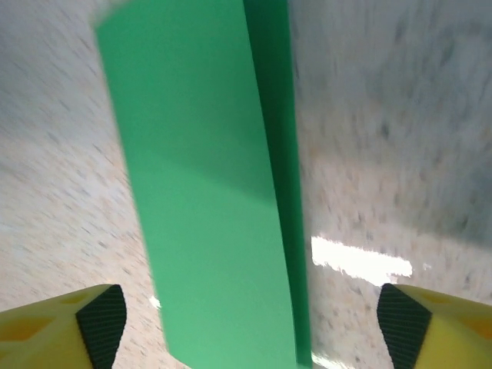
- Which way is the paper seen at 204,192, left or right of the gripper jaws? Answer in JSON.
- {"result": "left"}
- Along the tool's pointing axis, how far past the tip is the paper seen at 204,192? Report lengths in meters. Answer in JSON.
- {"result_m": 0.064}
